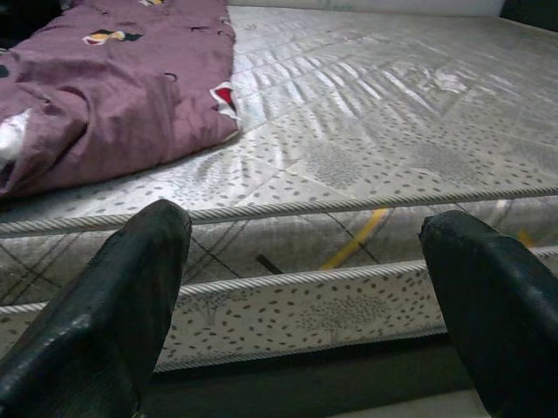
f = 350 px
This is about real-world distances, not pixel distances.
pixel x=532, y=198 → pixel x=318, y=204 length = 255 millimetres
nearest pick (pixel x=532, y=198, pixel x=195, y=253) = pixel x=195, y=253
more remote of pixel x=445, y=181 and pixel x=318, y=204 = pixel x=445, y=181
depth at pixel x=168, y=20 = 965 millimetres
